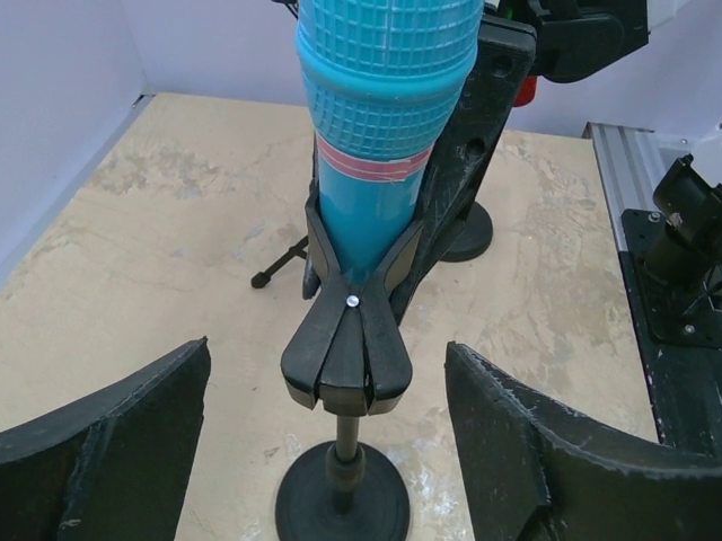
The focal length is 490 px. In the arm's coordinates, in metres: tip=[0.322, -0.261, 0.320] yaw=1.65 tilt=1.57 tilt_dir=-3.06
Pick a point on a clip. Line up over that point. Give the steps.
Clip: pixel (345, 349)
Going straight down, the gripper lands at: (327, 361)
Error right in the image ≈ 0.006 m
Error up in the image ≈ 0.004 m
Image right, in the arm's axes = (cos(yaw), sin(yaw)) = (cos(1.65), sin(1.65)) = (-0.079, 0.997)
Image up, in the arm's axes = (-sin(yaw), cos(yaw)) = (-0.997, -0.079)
Move = error right * image right + error up * image up = 0.006 * (-0.079, 0.997) + 0.004 * (-0.997, -0.079) = (-0.004, 0.006) m
Goal = tip + move = (0.322, -0.261) + (-0.004, 0.006) = (0.318, -0.255) m
Length of the move = sqrt((-0.004)^2 + 0.006^2) = 0.007 m
Lined up to begin with (within 0.02 m)? 0.007 < 0.02, so yes
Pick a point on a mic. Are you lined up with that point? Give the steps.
Mic: pixel (380, 135)
Going straight down, the gripper lands at: (327, 361)
Error right in the image ≈ 0.017 m
Error up in the image ≈ 0.042 m
Image right, in the arm's axes = (cos(yaw), sin(yaw)) = (cos(1.65), sin(1.65)) = (-0.079, 0.997)
Image up, in the arm's axes = (-sin(yaw), cos(yaw)) = (-0.997, -0.079)
Move = error right * image right + error up * image up = 0.017 * (-0.079, 0.997) + 0.042 * (-0.997, -0.079) = (-0.043, 0.014) m
Goal = tip + move = (0.322, -0.261) + (-0.043, 0.014) = (0.279, -0.247) m
Length of the move = sqrt((-0.043)^2 + 0.014^2) = 0.045 m
Lined up (within 0.02 m)? 0.045 >= 0.02, so no
